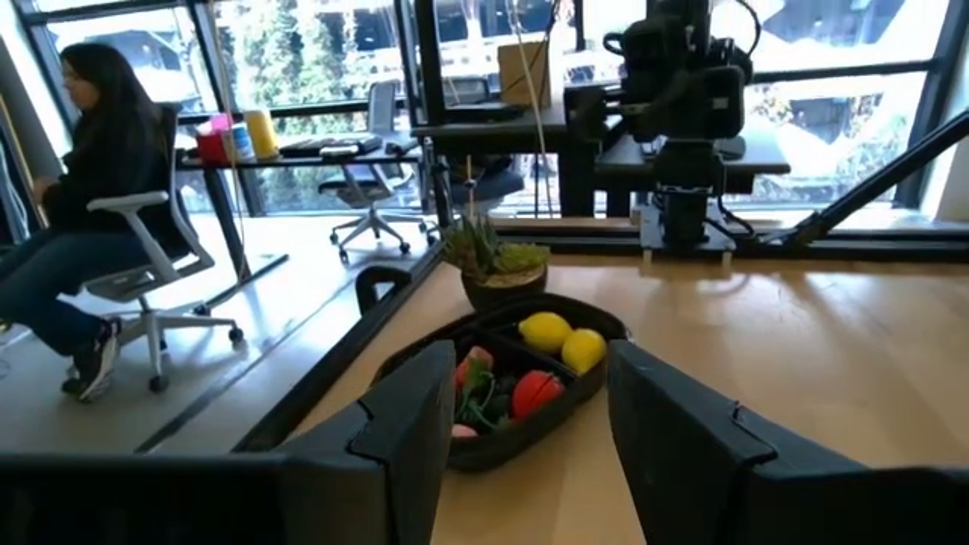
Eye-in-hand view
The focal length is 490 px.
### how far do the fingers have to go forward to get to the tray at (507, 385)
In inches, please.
11

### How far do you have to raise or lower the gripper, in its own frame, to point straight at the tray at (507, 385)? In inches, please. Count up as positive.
-7

